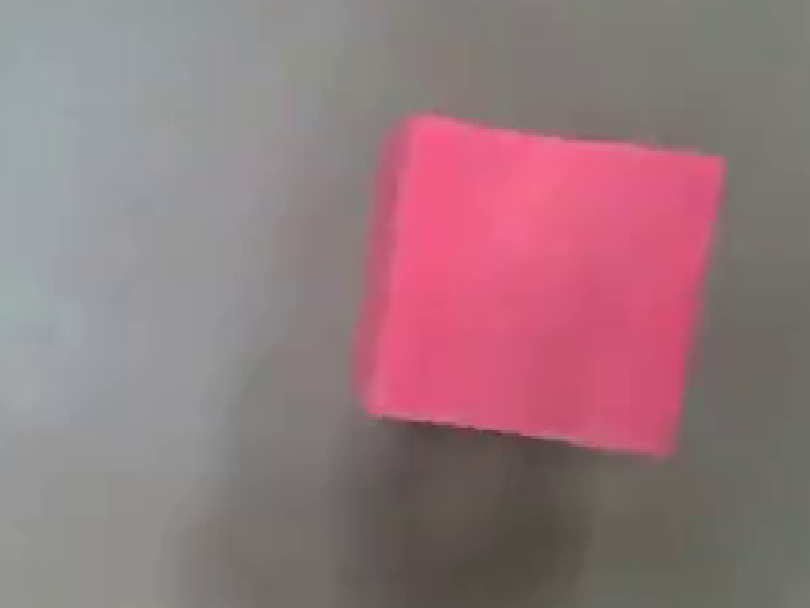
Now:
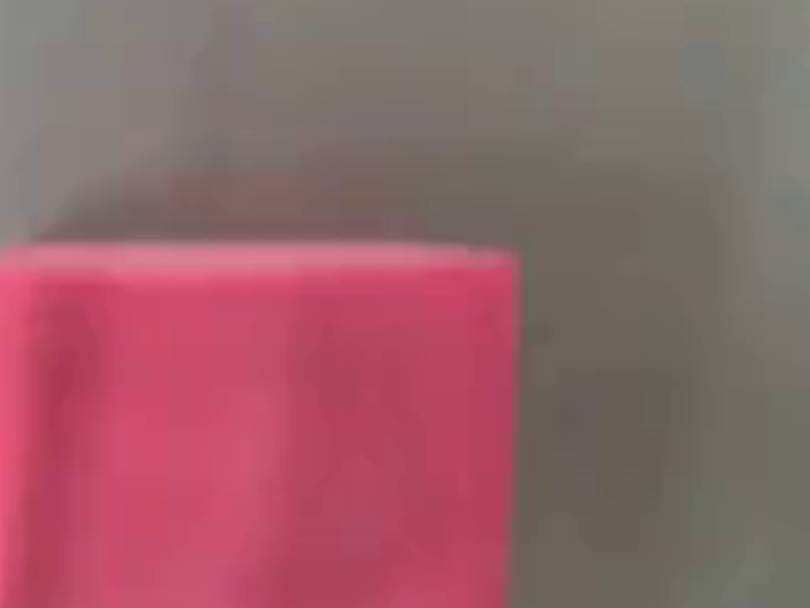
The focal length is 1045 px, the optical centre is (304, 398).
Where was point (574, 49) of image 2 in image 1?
[776, 64]
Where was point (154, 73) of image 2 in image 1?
[493, 45]
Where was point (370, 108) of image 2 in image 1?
[629, 86]
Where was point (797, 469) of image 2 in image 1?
out of view
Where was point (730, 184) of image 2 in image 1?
out of view
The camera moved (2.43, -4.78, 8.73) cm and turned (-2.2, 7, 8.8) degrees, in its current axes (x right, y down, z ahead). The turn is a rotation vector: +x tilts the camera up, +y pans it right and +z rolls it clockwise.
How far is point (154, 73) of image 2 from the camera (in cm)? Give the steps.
Match in image 1: (493, 45)
Lens distortion: small
Corrected for the turn = (493, 45) rotated by (2.2, -7, -8.8) degrees = (306, -11)
Disparity in x = 306 - 154 = 152 px
Pixels from centre = 306 - 304 = 2 px
Depth = (focal length * move right - pixels from centre * move ahead) / disparity = (1045 * 2.43 - 2 * 8.73) / 152 = (2539.35 - 17.46) / 152 = 2521.89 / 152 = 16.6 cm
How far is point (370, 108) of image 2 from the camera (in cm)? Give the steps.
Match in image 1: (629, 86)
Lens distortion: small
Corrected for the turn = (629, 86) rotated by (2.2, -7, -8.8) degrees = (444, 15)
Disparity in y = 15 - 108 = -93 px
Pixels from centre = 15 - 398 = -383 px
Depth = (focal length * move down - pixels from centre * move ahead) / disparity = (1045 * (-4.78) - (-383) * 8.73) / (-93) = (-4995.1 - (-3343.59)) / (-93) = -1651.51 / (-93) = 17.8 cm
